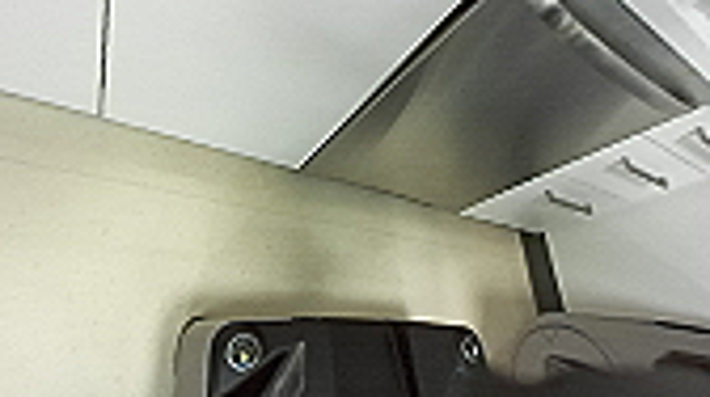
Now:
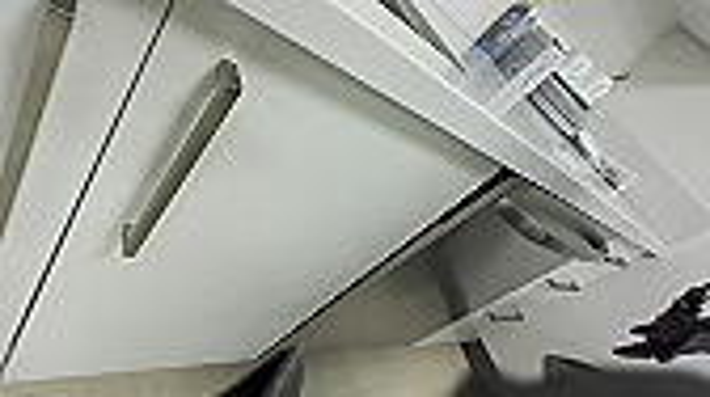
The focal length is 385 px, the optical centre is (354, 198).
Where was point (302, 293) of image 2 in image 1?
[328, 90]
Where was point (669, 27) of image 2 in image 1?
out of view
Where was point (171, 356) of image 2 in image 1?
[225, 138]
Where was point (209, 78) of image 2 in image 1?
out of view
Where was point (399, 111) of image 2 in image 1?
out of view
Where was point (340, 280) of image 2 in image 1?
[364, 82]
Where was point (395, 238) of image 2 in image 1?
[412, 30]
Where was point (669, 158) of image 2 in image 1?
out of view
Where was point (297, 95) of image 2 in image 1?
out of view
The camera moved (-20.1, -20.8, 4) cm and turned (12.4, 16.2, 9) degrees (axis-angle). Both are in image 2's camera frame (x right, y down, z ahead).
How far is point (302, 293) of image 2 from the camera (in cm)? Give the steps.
In image 1: (328, 90)
Lens distortion: small
With the camera's turn undone = (328, 90) rotated by (-12.4, -16.2, -9) degrees = (206, 186)
Disparity in y = 186 - 293 = -107 px
Pixels from centre = 186 - 198 = -12 px
Depth = (focal length * move down - pixels from centre * move ahead) / disparity = (385 * (-20.8) - (-12) * 4) / (-107) = (-8008 - (-48)) / (-107) = -7960 / (-107) = 74.4 cm
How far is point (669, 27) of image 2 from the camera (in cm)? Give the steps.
In image 1: out of view, so can't triangulate
Depth: about 144.7 cm
